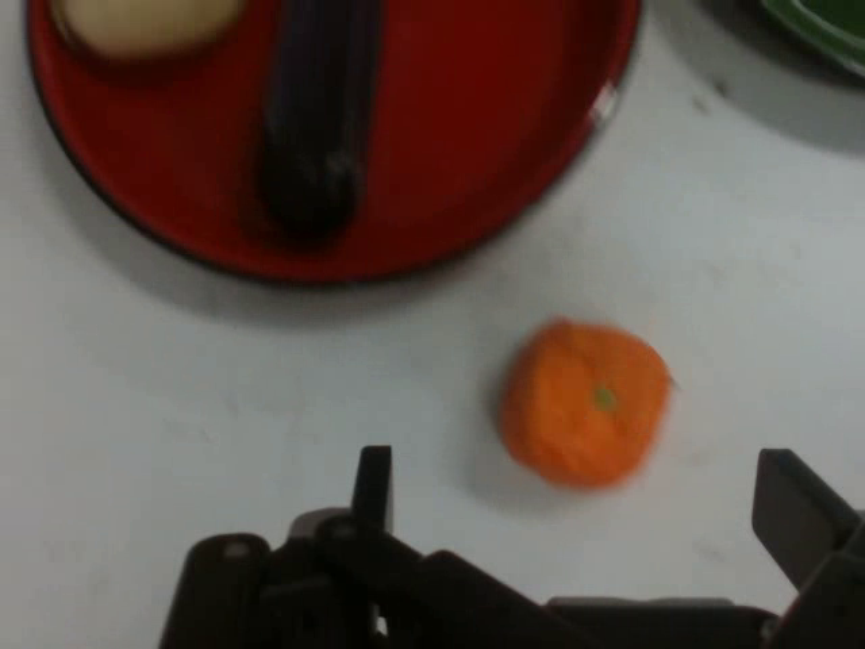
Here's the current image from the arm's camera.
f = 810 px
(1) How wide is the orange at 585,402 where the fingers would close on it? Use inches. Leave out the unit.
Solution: 2
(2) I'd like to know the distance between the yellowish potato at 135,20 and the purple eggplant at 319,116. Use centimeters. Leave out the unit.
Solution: 8
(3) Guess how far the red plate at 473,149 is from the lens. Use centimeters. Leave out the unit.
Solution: 34
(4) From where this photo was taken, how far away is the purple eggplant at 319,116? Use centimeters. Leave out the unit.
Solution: 31
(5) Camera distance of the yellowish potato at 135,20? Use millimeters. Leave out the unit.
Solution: 316
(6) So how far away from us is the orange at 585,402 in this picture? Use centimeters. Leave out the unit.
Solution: 27
